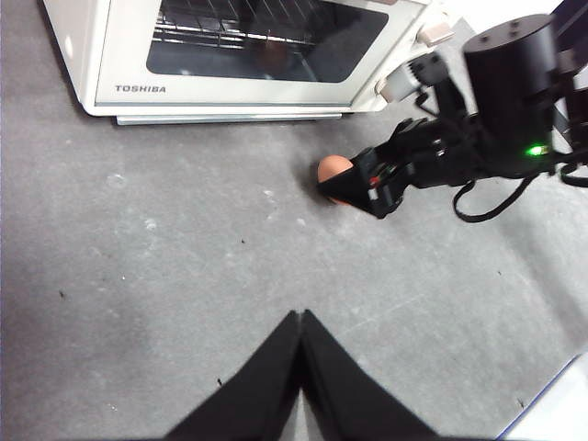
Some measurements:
> Which has the larger distance to the camera, point (176, 392) or point (32, 41)?
[A] point (176, 392)
[B] point (32, 41)
B
> Please tell me whether point (256, 229) or point (323, 204) is farther from the camera.
[A] point (256, 229)
[B] point (323, 204)
B
> Please compute the straight-line distance between point (294, 367) and point (176, 392).
[A] 21.9 cm
[B] 36.3 cm
A
> Depth-wise, which is further back, point (294, 367) or point (21, 187)?
[A] point (21, 187)
[B] point (294, 367)
A
> What depth would a depth sensor at the camera report for point (555, 286)?
[A] 58.4 cm
[B] 126.5 cm
A
